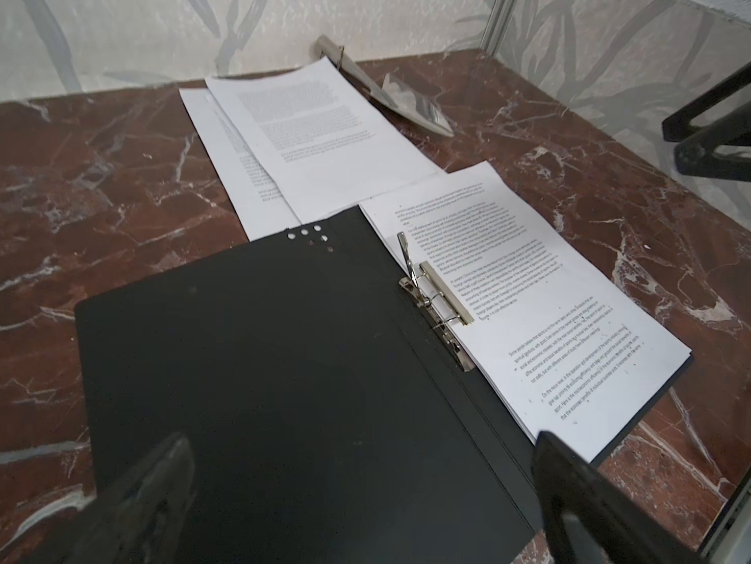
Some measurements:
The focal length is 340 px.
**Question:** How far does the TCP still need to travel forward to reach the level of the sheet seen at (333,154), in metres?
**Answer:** Approximately 0.405 m.

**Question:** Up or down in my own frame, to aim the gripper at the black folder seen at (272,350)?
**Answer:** Down.

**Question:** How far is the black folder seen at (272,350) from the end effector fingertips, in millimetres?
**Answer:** Approximately 203 mm.

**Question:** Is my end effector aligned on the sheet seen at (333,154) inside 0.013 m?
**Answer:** Nope.

